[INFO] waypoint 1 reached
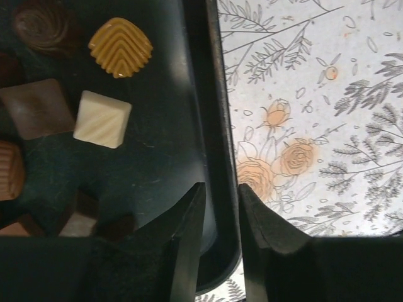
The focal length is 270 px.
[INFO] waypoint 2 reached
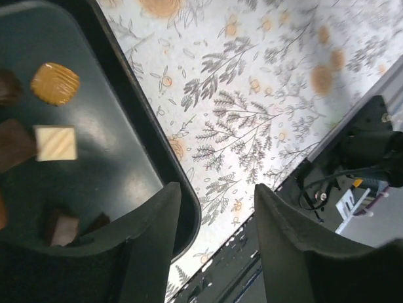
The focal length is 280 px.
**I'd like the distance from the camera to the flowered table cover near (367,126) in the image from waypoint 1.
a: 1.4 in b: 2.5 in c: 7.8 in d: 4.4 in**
c

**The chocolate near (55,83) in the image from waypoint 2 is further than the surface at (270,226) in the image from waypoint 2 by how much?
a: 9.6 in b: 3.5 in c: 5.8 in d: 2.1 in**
b

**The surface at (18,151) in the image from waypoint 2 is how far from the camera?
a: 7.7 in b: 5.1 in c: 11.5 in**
a

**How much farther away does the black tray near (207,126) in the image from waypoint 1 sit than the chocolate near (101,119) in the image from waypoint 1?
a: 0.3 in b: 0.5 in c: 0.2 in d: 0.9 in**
d

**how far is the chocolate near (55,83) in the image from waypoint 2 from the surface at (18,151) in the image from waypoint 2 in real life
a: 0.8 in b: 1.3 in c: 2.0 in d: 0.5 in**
c

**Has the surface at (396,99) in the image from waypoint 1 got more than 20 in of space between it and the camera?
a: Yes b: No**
b

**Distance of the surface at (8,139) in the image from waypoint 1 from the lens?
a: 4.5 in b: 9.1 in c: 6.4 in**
c

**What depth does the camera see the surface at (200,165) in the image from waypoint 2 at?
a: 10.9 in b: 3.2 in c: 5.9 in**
a

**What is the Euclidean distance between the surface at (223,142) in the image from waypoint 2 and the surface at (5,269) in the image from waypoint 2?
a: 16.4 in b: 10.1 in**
b

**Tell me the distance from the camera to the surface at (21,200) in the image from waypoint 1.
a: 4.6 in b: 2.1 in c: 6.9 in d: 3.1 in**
c

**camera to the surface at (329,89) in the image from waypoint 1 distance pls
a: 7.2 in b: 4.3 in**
a

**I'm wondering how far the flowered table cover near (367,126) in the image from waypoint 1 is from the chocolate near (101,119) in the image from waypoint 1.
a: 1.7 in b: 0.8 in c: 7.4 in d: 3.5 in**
c

